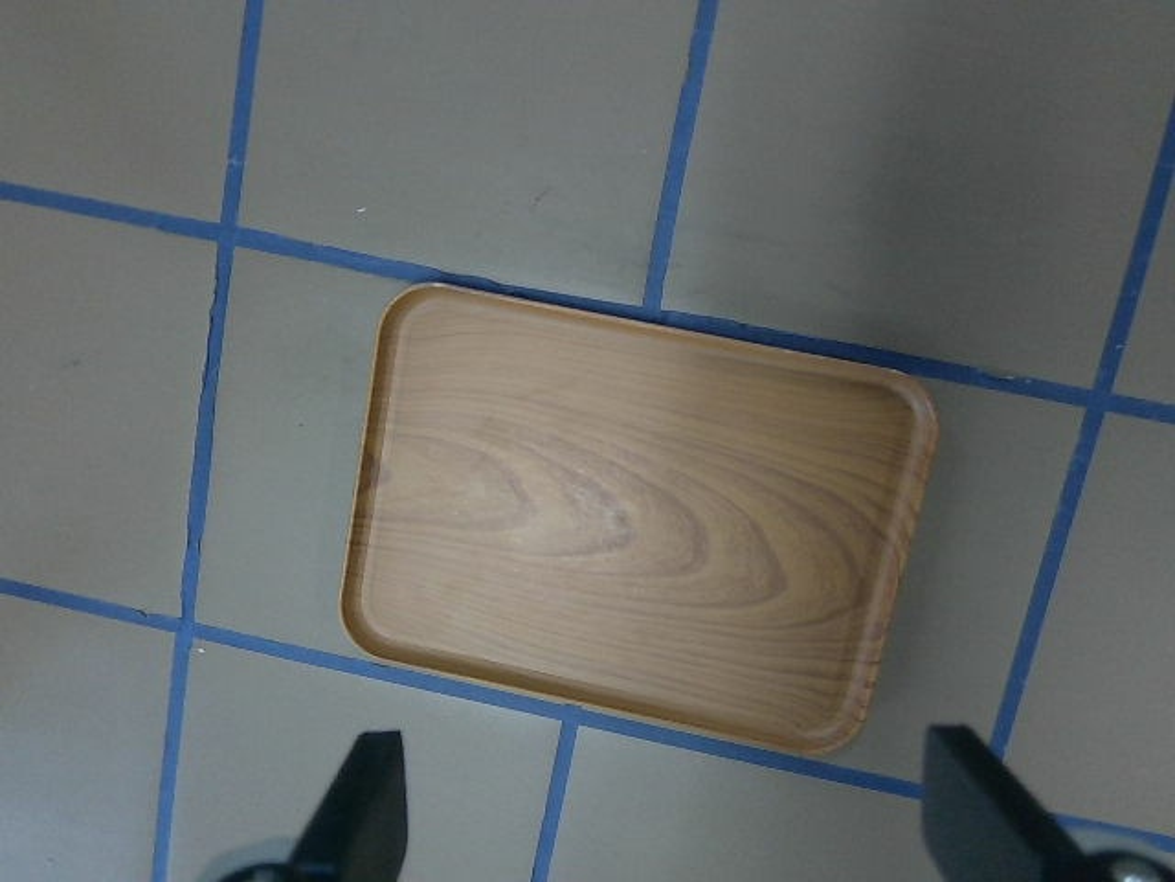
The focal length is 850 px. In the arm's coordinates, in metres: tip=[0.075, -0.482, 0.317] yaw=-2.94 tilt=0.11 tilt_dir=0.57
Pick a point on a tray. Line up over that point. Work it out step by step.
Tray: pixel (634, 519)
Going straight down, the gripper lands at: (672, 464)
Offset right in the picture ~ -0.022 m
Offset up in the picture ~ -0.031 m
Picture right, in the arm's axes = (cos(yaw), sin(yaw)) = (cos(-2.94), sin(-2.94)) = (-0.980, -0.200)
Picture up, in the arm's axes = (-sin(yaw), cos(yaw)) = (0.200, -0.980)
Move = offset right * picture right + offset up * picture up = -0.022 * (-0.980, -0.200) + (-0.031) * (0.200, -0.980) = (0.015, 0.035) m
New position = tip + move = (0.075, -0.482) + (0.015, 0.035) = (0.090, -0.447) m
Distance to move = sqrt(0.015**2 + 0.035**2) = 0.038 m
Lined up already (within 0.02 m)? 0.038 >= 0.02, so no
